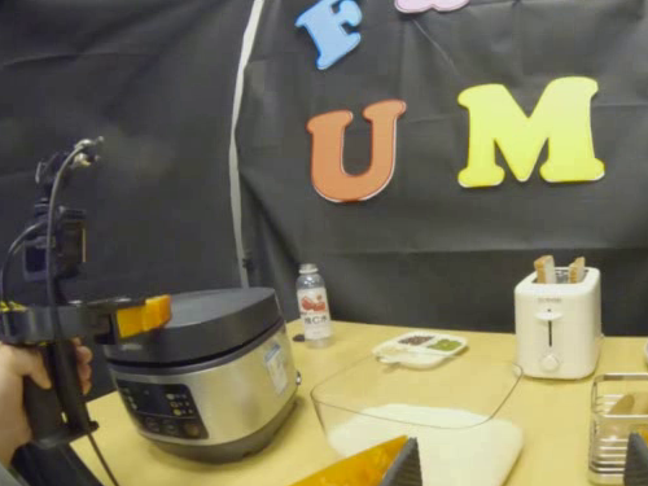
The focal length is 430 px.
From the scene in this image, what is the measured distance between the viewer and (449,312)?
0.982 m

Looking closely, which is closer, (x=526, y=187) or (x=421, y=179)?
(x=526, y=187)

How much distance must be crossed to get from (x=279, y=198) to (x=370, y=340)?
58.7 centimetres

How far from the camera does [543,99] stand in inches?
33.63

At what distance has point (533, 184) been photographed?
0.856 meters

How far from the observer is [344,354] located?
849 millimetres

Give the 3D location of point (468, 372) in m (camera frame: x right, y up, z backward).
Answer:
(0.229, -0.245, -0.630)

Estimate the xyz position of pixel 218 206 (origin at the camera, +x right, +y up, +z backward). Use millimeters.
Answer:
(-345, 129, -1296)

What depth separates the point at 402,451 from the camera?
0.129m

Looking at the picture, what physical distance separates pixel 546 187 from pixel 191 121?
1.048 metres

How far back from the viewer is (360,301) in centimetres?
113.3

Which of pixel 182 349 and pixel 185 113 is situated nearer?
pixel 182 349

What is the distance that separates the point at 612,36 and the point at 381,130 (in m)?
0.663

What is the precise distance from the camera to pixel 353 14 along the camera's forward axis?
1192mm

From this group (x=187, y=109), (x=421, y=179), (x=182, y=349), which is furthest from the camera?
(x=187, y=109)

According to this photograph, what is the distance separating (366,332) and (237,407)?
56.4 cm

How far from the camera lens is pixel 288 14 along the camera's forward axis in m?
1.352

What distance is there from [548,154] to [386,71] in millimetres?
542

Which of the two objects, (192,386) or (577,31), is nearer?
(192,386)

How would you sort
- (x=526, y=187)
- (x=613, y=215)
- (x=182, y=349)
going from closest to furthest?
(x=182, y=349) < (x=613, y=215) < (x=526, y=187)

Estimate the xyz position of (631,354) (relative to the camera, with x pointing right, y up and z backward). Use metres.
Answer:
(0.530, -0.228, -0.564)

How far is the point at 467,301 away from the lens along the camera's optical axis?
953 millimetres

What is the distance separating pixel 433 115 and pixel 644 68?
54.6 centimetres
